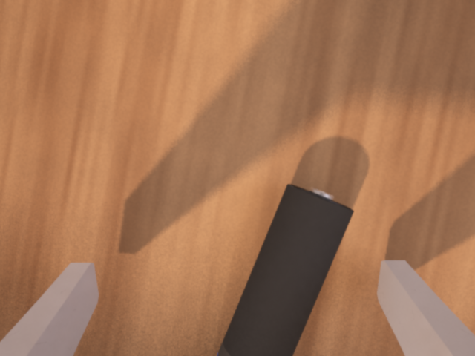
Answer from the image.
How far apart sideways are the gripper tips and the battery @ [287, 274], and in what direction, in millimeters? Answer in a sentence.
With respect to the gripper tips, the lateral displacement of the battery @ [287, 274] is 12 millimeters right.
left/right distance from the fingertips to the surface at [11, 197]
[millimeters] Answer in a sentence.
I need to move sideways to line up with the surface at [11, 197], and the move is 69 millimeters left.
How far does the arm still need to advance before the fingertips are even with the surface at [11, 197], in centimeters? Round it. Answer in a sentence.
The approach depth from the fingertips to the surface at [11, 197] is about 2 centimeters.
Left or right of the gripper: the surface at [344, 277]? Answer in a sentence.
In this image, the surface at [344, 277] sits on the gripper's right.
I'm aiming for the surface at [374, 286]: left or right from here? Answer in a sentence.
To bring the tool in line with the surface at [374, 286], nudge it right.
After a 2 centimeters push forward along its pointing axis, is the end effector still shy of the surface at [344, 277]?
No
